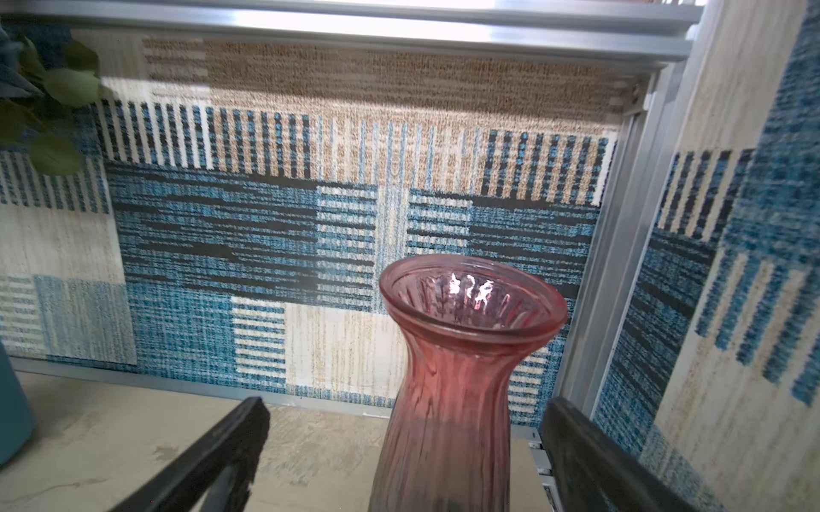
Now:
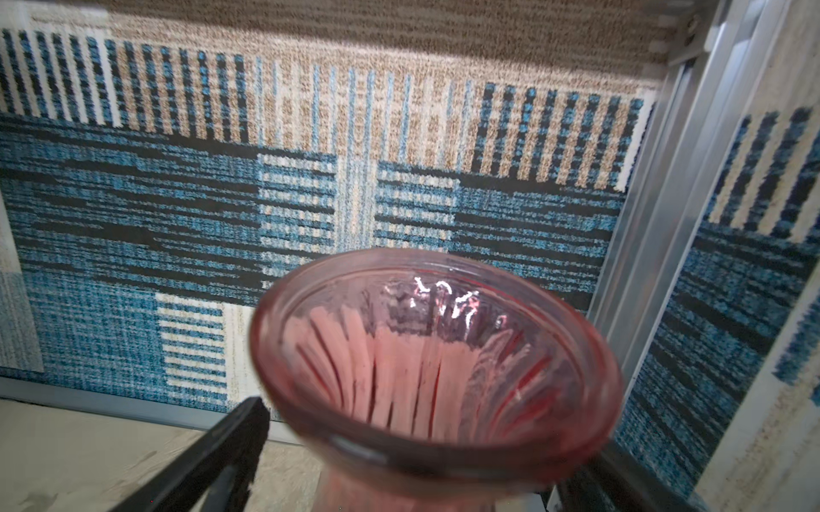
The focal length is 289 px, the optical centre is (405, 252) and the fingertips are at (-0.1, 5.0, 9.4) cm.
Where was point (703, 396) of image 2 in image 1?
[657, 354]
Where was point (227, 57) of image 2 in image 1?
[297, 117]
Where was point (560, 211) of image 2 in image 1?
[550, 222]
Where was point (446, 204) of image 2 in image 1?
[462, 219]
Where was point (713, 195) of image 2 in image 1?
[659, 208]
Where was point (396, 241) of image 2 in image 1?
[424, 249]
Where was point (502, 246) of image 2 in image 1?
[506, 250]
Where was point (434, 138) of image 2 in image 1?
[452, 170]
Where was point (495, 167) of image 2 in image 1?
[499, 191]
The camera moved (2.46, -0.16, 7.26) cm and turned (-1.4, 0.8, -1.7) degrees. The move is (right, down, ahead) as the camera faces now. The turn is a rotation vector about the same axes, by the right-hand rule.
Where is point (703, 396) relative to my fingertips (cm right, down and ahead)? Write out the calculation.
In image 1: (657, 354)
Lens distortion: small
Without the rotation = (657, 354) rotated by (1.4, -0.8, 1.7) degrees = (645, 352)
Parallax in x = 645 - 703 = -58 px
Pixels from centre = 645 - 405 = 240 px
Depth = (focal length * move right - pixels from centre * move ahead) / parallax = (289 * 2.46 - 240 * 7.26) / (-58) = (710.94 - 1742.4) / (-58) = -1031.46 / (-58) = 17.8 cm
Right of the camera ≈ 18.4 cm
Down from the camera ≈ 8.3 cm
Offset = (right, down, depth) - fingertips = (18.4, 8.3, 17.8) - (-0.1, 5.0, 9.4) = (18.5, 3.3, 8.4) cm
If I closed now, would that point be between the fingertips? no
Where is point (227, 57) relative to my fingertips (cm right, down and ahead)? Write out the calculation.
In image 1: (297, 117)
Lens distortion: small
Without the rotation = (297, 117) rotated by (1.4, -0.8, 1.7) degrees = (295, 104)
Parallax in x = 295 - 227 = 68 px
Pixels from centre = 295 - 405 = -110 px
Depth = (focal length * move right - pixels from centre * move ahead) / parallax = (289 * 2.46 - (-110) * 7.26) / 68 = (710.94 - (-798.6)) / 68 = 1509.54 / 68 = 22.2 cm
Right of the camera ≈ -13.7 cm
Down from the camera ≈ -14.1 cm
Offset = (right, down, depth) - fingertips = (-13.7, -14.1, 22.2) - (-0.1, 5.0, 9.4) = (-13.6, -19.1, 12.8) cm
If I closed now, would that point be between the fingertips? no
